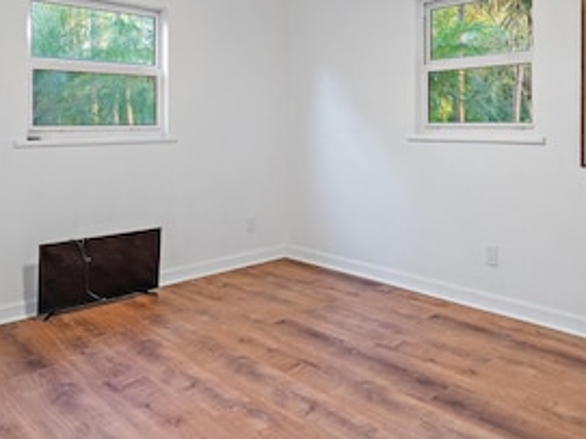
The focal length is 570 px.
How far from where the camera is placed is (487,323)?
3.19 metres

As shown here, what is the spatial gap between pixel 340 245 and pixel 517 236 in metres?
1.52

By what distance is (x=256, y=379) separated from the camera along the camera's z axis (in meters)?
2.72

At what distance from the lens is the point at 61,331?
3460mm

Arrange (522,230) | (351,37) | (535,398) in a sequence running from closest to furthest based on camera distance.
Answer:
(535,398) → (522,230) → (351,37)

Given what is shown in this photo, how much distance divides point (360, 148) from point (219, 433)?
2.31 metres

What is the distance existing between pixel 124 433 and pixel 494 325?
1886 mm

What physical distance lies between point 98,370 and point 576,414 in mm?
2080

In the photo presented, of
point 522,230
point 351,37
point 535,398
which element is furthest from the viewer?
point 351,37

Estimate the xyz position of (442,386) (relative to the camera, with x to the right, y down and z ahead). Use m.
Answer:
(0.66, 0.70, 2.53)

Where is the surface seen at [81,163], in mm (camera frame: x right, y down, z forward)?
(-1264, -382, 3784)

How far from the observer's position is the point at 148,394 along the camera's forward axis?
8.73 feet

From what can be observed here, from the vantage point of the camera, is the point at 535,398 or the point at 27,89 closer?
the point at 535,398

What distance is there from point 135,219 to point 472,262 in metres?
2.21

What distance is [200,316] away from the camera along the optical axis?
11.6 ft

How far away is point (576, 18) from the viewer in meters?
2.67

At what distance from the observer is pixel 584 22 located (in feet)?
8.51

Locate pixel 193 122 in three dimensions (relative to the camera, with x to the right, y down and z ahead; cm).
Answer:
(-67, -72, 419)

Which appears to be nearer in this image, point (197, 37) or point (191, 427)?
point (191, 427)

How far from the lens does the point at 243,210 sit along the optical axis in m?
4.57

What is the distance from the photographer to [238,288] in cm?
406

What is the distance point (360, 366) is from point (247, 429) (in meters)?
0.66

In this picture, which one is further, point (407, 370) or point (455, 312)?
point (455, 312)
